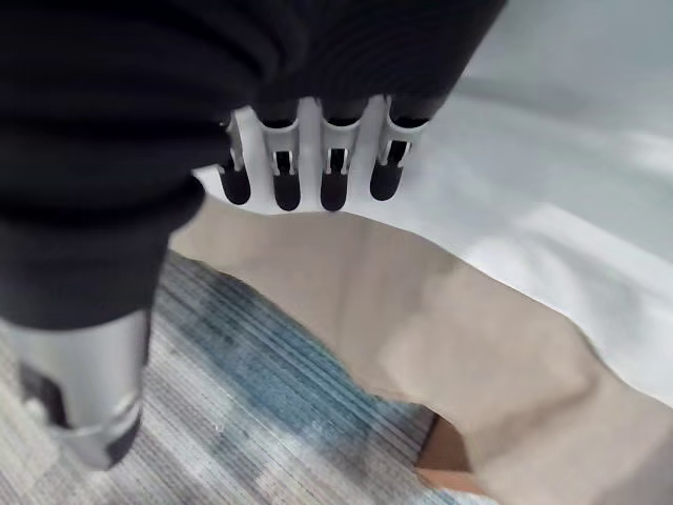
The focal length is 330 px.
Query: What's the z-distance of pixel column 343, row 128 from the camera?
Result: 10.4 cm or so.
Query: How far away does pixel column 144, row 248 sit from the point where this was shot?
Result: The camera is 6.4 cm from pixel column 144, row 248.
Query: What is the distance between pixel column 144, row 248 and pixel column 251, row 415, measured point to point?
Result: 49.4 cm or so.
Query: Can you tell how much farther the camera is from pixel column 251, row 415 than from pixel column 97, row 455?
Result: I'd say 40.5 cm.
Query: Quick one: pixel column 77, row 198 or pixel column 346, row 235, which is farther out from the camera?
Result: That's pixel column 346, row 235.
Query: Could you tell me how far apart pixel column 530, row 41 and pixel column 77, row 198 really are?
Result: About 16.7 cm, straight-line.
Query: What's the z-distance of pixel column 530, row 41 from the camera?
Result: I'd say 13.3 cm.
